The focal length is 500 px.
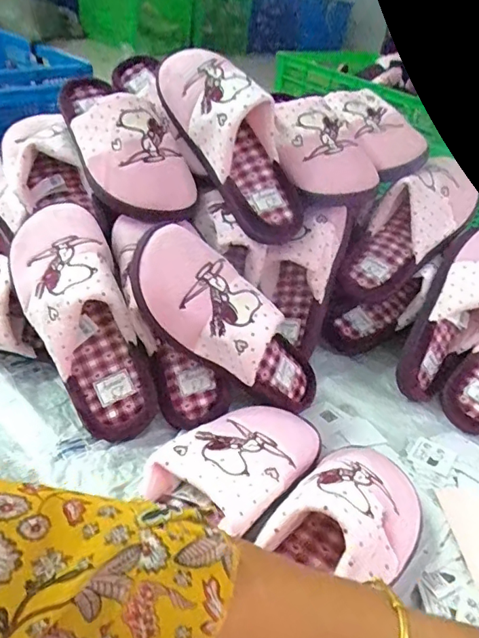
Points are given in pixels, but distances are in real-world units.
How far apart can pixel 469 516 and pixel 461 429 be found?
122 mm

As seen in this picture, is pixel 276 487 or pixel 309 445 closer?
pixel 276 487

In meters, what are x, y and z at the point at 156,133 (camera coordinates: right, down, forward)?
(-0.091, -0.203, 0.548)

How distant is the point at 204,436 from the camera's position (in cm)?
43.3

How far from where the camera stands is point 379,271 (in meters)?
0.59

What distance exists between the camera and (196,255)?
461mm

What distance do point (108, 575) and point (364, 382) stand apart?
435 mm

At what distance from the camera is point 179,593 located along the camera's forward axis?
0.24m

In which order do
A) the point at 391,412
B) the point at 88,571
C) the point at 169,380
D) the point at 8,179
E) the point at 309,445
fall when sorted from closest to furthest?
the point at 88,571, the point at 309,445, the point at 169,380, the point at 391,412, the point at 8,179

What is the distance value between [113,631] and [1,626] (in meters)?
0.05

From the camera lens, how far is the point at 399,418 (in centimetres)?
56.3

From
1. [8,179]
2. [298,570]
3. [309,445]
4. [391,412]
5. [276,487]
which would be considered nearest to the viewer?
[298,570]

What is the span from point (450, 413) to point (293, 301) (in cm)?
21.8

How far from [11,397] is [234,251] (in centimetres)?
28.9

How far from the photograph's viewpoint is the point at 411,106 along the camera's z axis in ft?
6.17

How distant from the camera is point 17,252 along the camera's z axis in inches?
19.21

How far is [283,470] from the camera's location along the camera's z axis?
0.41 m

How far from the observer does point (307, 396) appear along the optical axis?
21.53 inches

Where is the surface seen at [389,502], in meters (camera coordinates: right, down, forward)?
(0.118, 0.144, 0.395)

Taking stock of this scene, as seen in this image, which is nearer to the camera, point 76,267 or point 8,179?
point 76,267

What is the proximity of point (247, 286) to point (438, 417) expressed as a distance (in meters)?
0.27

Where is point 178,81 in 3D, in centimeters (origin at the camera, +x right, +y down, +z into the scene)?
(-6.6, -25.7, 54.4)

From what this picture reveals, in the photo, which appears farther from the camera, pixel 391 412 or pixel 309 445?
pixel 391 412
